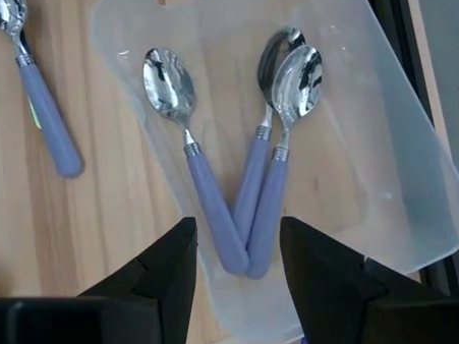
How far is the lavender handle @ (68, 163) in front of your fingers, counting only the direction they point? Roughly 13.0 centimeters.
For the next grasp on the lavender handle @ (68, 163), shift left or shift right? That's left.
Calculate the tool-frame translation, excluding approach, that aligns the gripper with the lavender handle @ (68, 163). You'd move 11.6 centimeters to the left and 2.3 centimeters down.
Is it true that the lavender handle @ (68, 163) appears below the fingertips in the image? No.
